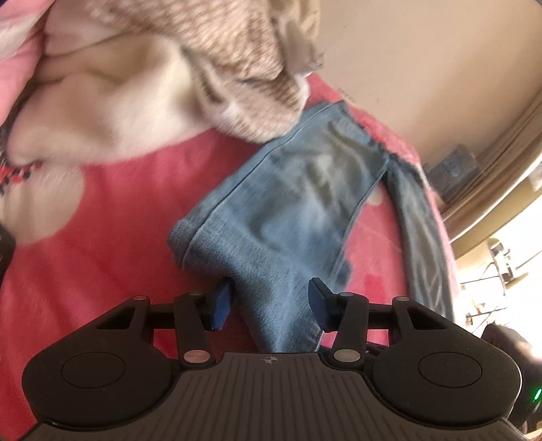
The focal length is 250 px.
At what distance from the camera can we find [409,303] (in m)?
0.084

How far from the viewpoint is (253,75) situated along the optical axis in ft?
0.771

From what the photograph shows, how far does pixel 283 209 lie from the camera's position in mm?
245

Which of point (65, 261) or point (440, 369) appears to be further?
point (65, 261)

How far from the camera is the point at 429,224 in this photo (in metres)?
0.472

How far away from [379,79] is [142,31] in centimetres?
146.0

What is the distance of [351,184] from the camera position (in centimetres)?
36.3

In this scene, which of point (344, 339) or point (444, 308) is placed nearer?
point (344, 339)

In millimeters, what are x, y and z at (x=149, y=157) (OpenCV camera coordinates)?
(-110, -58, 201)

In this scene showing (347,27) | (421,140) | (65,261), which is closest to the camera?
(65,261)

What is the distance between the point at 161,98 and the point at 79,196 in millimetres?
95

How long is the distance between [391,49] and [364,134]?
104.1 cm

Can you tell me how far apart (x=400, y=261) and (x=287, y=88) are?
0.293m

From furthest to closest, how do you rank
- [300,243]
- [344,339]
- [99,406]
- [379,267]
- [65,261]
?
[379,267] > [300,243] > [65,261] > [344,339] > [99,406]

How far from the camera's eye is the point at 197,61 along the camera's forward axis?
0.180 m

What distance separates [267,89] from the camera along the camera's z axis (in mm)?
294

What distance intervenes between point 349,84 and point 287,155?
1.272m

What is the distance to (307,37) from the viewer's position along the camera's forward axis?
0.227 m

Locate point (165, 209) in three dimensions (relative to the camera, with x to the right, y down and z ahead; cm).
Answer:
(-8.5, -1.1, 18.7)

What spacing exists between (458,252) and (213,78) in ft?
6.346

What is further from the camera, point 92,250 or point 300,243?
point 300,243

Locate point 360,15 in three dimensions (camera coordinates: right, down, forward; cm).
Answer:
(47.1, -111.6, 95.5)

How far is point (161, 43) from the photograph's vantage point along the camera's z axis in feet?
0.426
